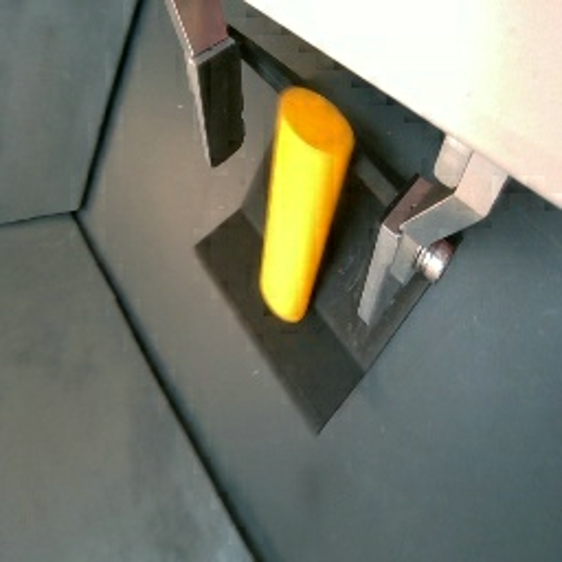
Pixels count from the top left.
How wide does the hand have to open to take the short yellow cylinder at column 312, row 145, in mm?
31 mm.
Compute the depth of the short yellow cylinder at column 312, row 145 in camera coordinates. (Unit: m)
0.129 m.
